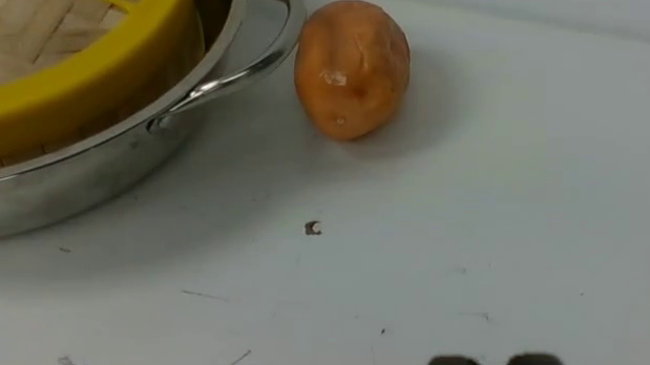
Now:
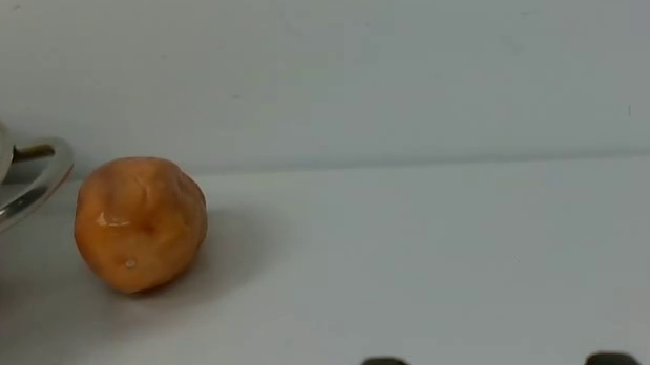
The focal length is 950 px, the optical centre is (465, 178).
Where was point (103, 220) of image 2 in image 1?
[324, 77]
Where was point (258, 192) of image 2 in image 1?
[456, 36]
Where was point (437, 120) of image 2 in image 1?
out of view
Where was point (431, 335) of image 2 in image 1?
[596, 248]
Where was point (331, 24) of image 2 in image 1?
out of view
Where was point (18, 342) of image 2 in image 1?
[235, 164]
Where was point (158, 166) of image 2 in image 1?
[375, 25]
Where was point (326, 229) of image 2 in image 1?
[515, 98]
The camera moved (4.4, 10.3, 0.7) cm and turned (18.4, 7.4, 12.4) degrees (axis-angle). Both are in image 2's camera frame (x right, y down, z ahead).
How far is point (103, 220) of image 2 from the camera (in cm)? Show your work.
In image 1: (324, 77)
Lens distortion: small
With the camera's turn undone = (324, 77) rotated by (-18.4, -7.4, -12.4) degrees = (205, 434)
Parallax in y = 434 − 220 = 214 px
Pixels from centre = 434 − 178 = 256 px
Depth = (focal length × move down − pixels from centre × move ahead) ÷ parallax = (950 × 10.3 − 256 × 0.7) ÷ 214 = (9785 − 179.2) ÷ 214 = 9605.8 ÷ 214 = 44.9 cm
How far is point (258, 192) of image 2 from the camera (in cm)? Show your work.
In image 1: (456, 36)
Lens distortion: small
With the camera's turn undone = (456, 36) rotated by (-18.4, -7.4, -12.4) degrees = (335, 361)
Parallax in y = 361 − 192 = 169 px
Pixels from centre = 361 − 178 = 183 px
Depth = (focal length × move down − pixels from centre × move ahead) ÷ parallax = (950 × 10.3 − 183 × 0.7) ÷ 169 = (9785 − 128.1) ÷ 169 = 9656.9 ÷ 169 = 57.1 cm
